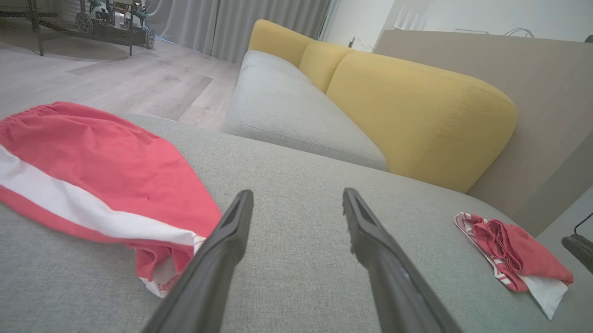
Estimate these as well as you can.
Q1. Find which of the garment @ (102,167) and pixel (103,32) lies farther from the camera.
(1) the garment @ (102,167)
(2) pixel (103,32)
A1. (2) pixel (103,32)

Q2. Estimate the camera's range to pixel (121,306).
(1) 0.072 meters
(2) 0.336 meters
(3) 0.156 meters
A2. (3) 0.156 meters

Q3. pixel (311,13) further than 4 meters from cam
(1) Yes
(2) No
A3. (2) No

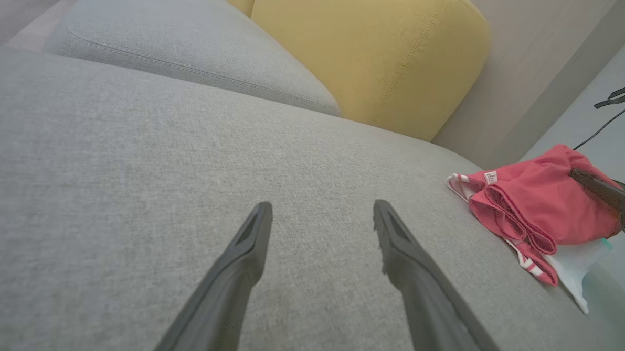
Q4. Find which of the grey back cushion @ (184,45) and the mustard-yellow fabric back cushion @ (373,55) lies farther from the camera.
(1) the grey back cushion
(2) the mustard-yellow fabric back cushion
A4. (2) the mustard-yellow fabric back cushion

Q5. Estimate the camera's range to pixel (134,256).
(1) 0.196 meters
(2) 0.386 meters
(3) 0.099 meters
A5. (3) 0.099 meters

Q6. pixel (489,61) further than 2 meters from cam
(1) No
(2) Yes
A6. (1) No

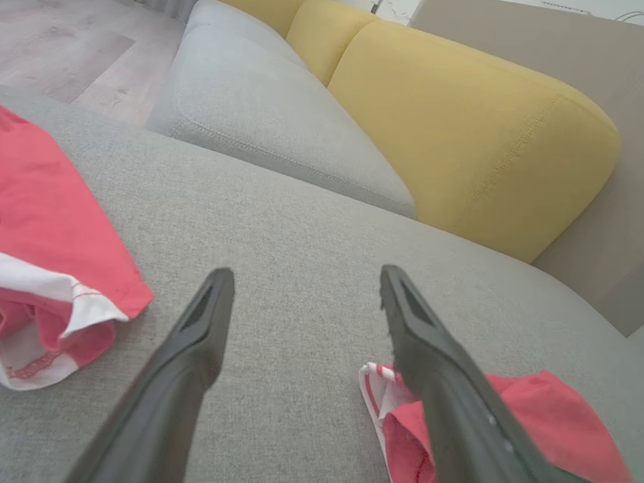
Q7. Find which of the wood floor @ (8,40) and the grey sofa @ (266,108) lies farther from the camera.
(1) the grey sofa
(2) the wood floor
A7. (2) the wood floor

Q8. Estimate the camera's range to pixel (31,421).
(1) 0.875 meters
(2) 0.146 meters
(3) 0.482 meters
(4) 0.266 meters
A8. (2) 0.146 meters

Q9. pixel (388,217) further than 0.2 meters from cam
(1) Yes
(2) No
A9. (1) Yes

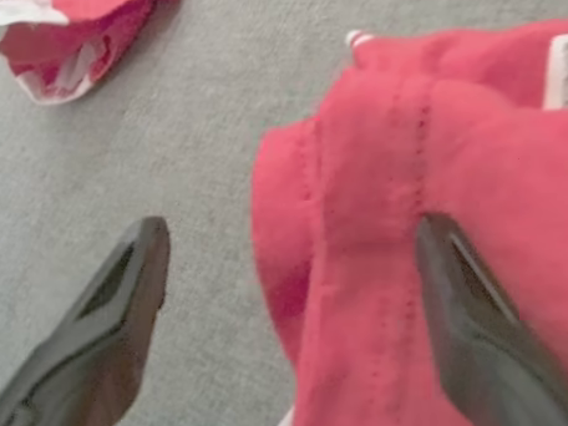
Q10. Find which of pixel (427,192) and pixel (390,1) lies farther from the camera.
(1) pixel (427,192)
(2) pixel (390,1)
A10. (2) pixel (390,1)

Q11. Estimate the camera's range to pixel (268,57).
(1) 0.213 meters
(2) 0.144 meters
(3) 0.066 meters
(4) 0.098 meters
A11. (1) 0.213 meters

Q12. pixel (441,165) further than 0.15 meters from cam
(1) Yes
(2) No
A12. (2) No

